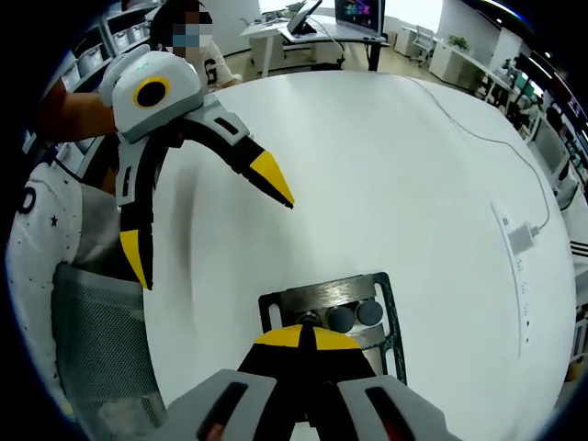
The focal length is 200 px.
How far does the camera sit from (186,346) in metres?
0.17

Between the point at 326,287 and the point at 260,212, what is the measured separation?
0.411ft

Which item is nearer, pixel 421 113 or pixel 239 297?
pixel 239 297

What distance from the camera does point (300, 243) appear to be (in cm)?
21.5

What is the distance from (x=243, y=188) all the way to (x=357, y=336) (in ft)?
0.71

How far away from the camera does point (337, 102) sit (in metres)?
0.31

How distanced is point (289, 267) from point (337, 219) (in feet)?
0.26

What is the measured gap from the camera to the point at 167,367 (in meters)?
0.16

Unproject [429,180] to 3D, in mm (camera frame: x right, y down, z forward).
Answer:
(187, -77, 238)

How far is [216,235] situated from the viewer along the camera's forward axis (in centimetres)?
22.4

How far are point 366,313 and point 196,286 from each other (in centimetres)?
18.9

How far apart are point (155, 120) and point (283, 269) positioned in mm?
194

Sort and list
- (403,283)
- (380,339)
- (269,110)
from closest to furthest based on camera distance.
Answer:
(380,339)
(403,283)
(269,110)

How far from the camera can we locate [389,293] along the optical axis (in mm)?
183

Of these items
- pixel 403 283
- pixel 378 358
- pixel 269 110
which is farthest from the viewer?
pixel 269 110

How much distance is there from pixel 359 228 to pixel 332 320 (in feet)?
0.40

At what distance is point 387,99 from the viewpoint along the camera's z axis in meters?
0.32

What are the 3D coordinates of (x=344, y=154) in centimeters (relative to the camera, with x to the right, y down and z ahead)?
(5.8, -11.1, 25.9)

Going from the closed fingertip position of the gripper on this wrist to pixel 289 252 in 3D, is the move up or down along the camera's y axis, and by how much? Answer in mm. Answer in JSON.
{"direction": "up", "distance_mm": 40}

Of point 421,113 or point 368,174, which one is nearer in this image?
point 368,174

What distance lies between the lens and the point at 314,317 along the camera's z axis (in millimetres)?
138

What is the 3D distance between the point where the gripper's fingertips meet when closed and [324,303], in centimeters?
2.7

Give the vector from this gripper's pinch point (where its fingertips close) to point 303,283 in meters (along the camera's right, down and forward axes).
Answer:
(-0.004, -0.009, 0.073)

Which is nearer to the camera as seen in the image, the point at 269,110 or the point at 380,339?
the point at 380,339

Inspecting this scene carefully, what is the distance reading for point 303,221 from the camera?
0.22 m

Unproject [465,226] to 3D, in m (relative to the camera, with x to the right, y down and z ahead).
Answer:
(0.233, -0.009, 0.209)

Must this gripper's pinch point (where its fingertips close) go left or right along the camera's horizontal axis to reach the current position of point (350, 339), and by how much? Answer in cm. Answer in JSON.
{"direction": "right", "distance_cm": 2.0}
